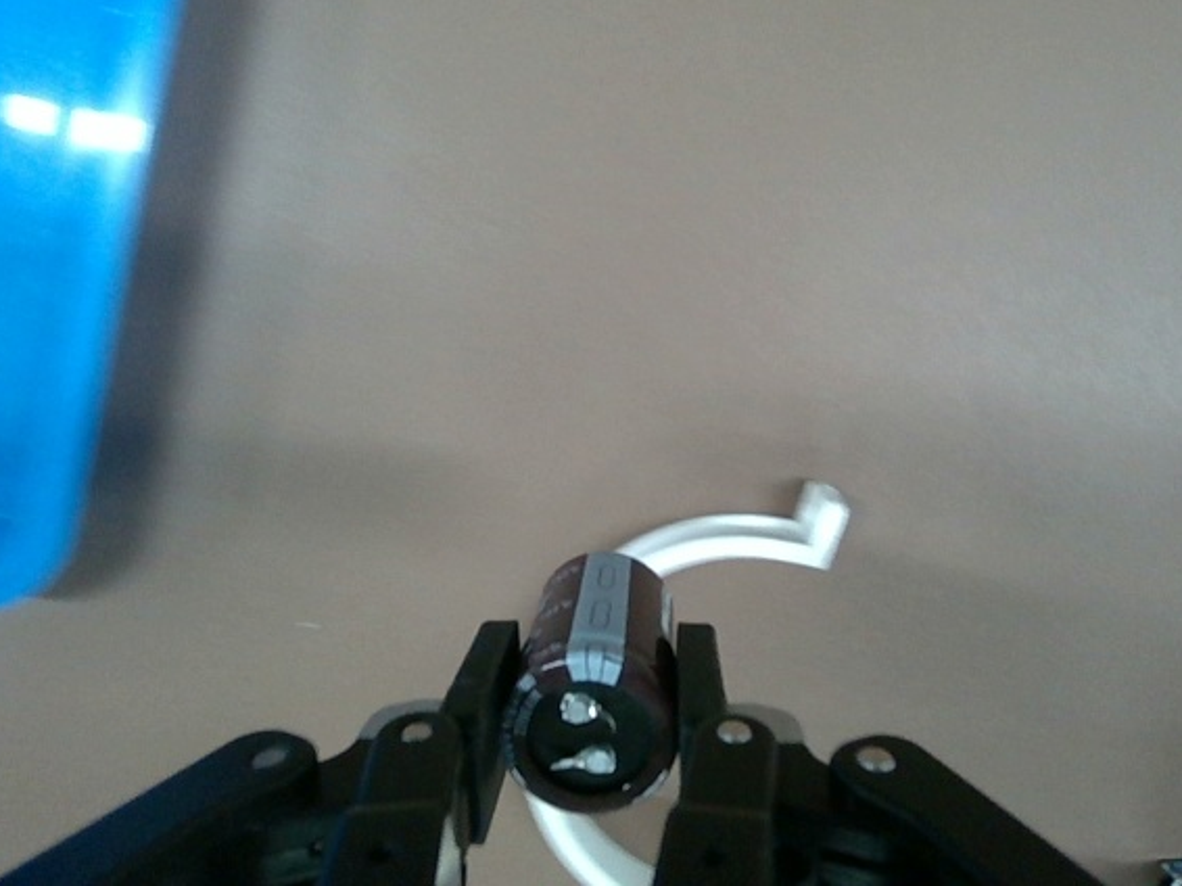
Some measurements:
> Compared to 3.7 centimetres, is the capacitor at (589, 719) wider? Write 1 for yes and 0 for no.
0
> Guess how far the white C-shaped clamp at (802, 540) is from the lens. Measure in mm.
291 millimetres
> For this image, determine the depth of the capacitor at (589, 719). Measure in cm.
12.9 centimetres
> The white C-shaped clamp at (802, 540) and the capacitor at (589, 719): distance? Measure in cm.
17.4 centimetres
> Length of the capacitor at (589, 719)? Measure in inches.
1.9 inches
